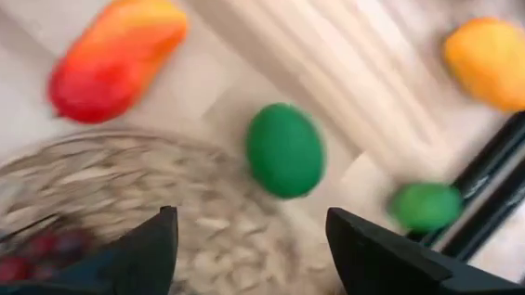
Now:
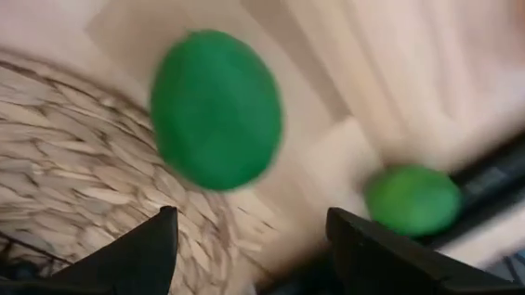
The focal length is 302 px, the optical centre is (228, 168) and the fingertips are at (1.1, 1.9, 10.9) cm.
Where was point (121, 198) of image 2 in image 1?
[220, 224]
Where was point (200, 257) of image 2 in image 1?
[278, 276]
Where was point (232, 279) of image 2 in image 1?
out of view
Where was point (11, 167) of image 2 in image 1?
[154, 206]
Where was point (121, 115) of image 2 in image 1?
[222, 163]
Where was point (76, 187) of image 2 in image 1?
[193, 218]
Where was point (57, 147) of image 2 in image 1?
[184, 188]
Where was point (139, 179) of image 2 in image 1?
[234, 208]
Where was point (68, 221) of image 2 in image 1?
[185, 248]
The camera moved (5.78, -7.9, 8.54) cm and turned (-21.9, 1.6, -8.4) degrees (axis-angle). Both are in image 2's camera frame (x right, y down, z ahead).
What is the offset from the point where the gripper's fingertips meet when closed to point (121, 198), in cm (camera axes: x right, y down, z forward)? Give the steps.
In image 1: (220, 224)
Lens distortion: small
With the camera's turn undone = (220, 224) rotated by (21.9, -1.6, 8.4) degrees = (212, 105)
Shift in y = 105 − 198 = -93 px
Pixels from centre = 105 − 168 = -63 px
Depth = (focal length × move down − pixels from centre × move ahead) / shift = (302 × (-7.9) − (-63) × 8.54) / (-93) = (-2385.8 − (-538.02)) / (-93) = -1847.78 / (-93) = 19.9 cm
Right of the camera = (x − centre x) × depth / focal length = (121 − 228) × 19.9 / 302 = -7.1 cm
Down from the camera = (y − centre y) × depth / focal length = (198 − 168) × 19.9 / 302 = 2.0 cm
Offset = (right, down, depth) − fingertips = (-7.1, 2.0, 19.9) − (1.1, 1.9, 10.9) = (-8.2, 0.1, 9.0) cm
If I closed now, would that point be between the fingertips? no
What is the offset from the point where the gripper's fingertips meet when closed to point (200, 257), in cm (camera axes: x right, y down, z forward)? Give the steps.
In image 1: (278, 276)
Lens distortion: small
With the camera's turn undone = (278, 276) rotated by (21.9, -1.6, 8.4) degrees = (259, 162)
Shift in y = 162 − 257 = -95 px
Pixels from centre = 162 − 168 = -6 px
Depth = (focal length × move down − pixels from centre × move ahead) / shift = (302 × (-7.9) − (-6) × 8.54) / (-95) = (-2385.8 − (-51.24)) / (-95) = -2334.56 / (-95) = 24.6 cm
Right of the camera = (x − centre x) × depth / focal length = (200 − 228) × 24.6 / 302 = -2.3 cm
Down from the camera = (y − centre y) × depth / focal length = (257 − 168) × 24.6 / 302 = 7.2 cm
Offset = (right, down, depth) − fingertips = (-2.3, 7.2, 24.6) − (1.1, 1.9, 10.9) = (-3.4, 5.3, 13.7) cm
If I closed now, would that point be between the fingertips? no
